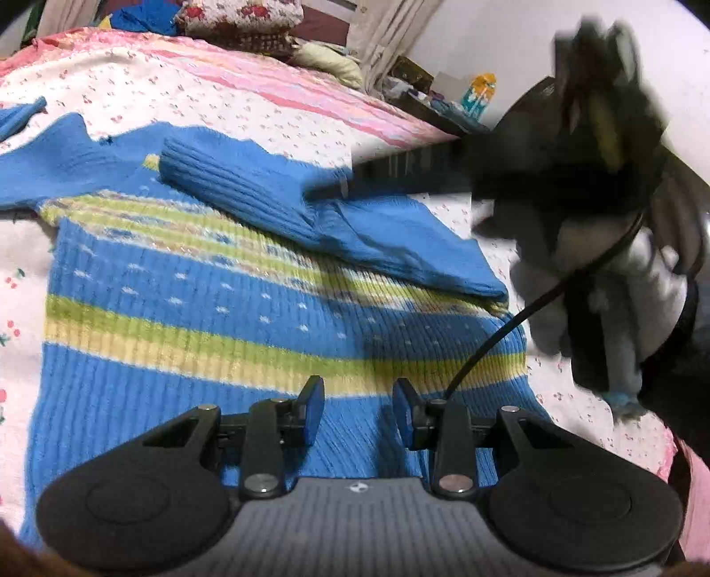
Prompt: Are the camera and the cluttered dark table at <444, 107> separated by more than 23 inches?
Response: Yes.

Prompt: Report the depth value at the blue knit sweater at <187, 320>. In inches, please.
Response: 5.2 inches.

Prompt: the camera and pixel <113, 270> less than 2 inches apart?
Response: No.

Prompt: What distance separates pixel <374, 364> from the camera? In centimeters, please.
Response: 17.9 centimeters.

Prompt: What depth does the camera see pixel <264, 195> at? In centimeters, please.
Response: 19.5 centimeters.

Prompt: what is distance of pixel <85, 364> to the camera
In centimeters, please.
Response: 10.1 centimeters.

